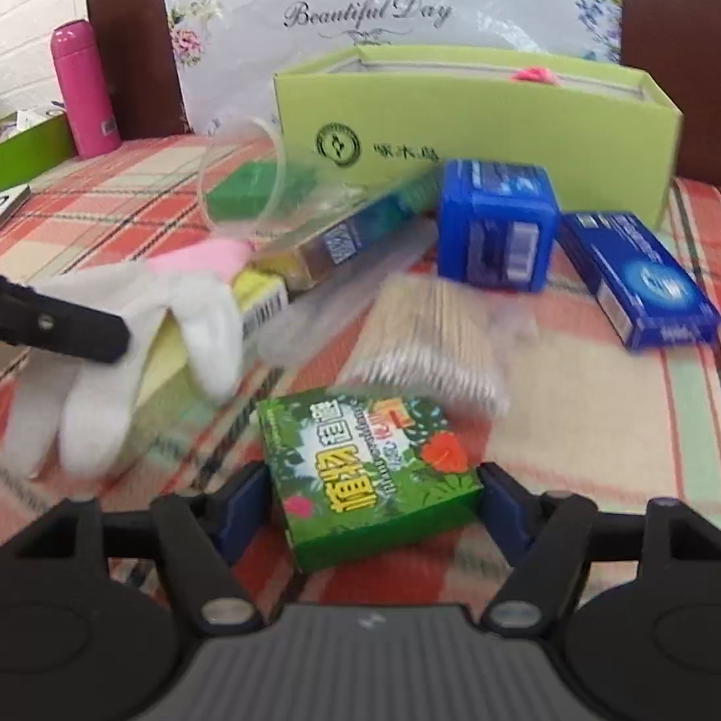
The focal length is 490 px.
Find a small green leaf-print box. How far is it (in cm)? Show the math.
Position in the image: (367, 476)
Opposite edges: (274, 489), (457, 440)
Span in the image = √((457 - 274)² + (489 - 440)²) = 189 px
Real span ≈ 5.3 cm
Distance from the camera = focal length × real span / span in the image = 490 × 5.3 / 189 = 13.7 cm
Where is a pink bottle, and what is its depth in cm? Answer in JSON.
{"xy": [78, 62], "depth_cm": 44.9}
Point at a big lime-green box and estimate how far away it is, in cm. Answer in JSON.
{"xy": [389, 111], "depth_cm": 29.6}
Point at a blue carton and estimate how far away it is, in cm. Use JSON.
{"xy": [652, 304], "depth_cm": 20.6}
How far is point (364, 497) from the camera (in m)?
0.124
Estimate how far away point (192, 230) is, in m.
0.319
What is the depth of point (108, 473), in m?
0.166
